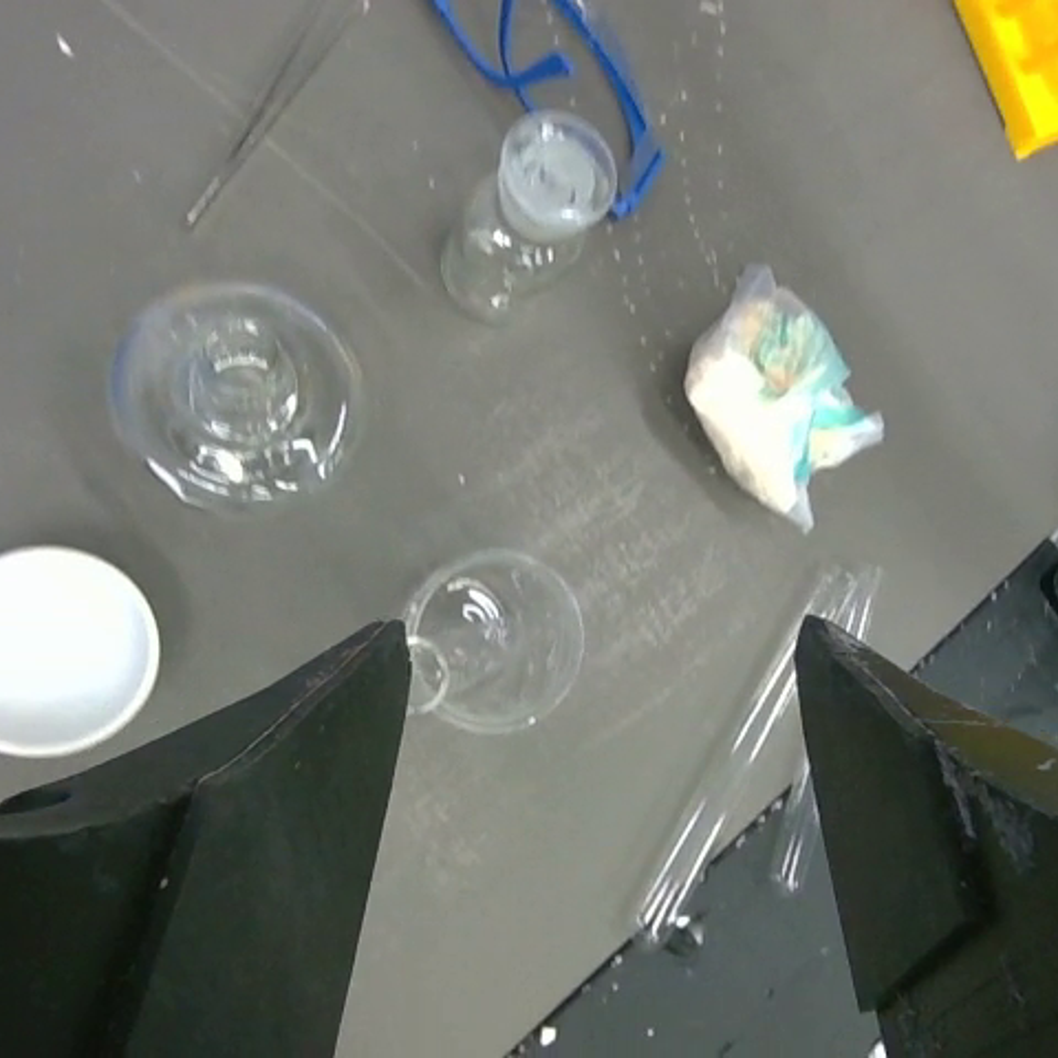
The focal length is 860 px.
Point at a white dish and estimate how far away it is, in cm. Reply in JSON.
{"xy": [42, 649], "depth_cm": 27.6}
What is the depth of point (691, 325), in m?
0.386
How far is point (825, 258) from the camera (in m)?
0.414
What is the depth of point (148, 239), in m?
0.313
